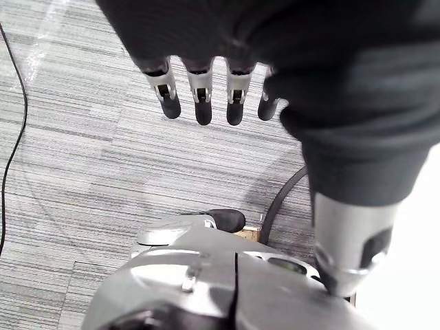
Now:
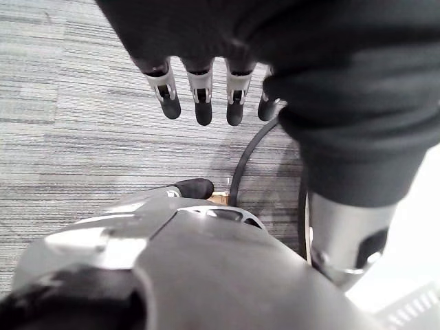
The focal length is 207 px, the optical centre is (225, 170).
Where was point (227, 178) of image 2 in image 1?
[260, 213]
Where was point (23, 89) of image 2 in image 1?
[92, 108]
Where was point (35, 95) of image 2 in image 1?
[101, 115]
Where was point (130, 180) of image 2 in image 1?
[166, 201]
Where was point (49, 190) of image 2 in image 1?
[95, 199]
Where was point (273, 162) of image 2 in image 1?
hidden
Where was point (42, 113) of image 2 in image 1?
[104, 130]
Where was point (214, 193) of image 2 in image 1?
[245, 227]
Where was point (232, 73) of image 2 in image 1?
on the gripper
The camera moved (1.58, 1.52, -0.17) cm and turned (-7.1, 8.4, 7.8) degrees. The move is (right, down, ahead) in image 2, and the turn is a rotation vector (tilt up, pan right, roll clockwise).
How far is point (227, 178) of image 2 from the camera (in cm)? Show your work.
Match in image 1: (260, 213)
Lens distortion: small
Without the rotation = (260, 213) rotated by (7.1, -8.4, -7.8) degrees = (233, 183)
Shift in x = 233 - 227 = 6 px, too small to triangulate
Depth: about 57.3 cm
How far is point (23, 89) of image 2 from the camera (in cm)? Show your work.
Match in image 1: (92, 108)
Lens distortion: small
Without the rotation = (92, 108) rotated by (7.1, -8.4, -7.8) degrees = (26, 94)
Shift in y = 94 - 89 = 5 px, too small to triangulate
Depth: about 49.3 cm
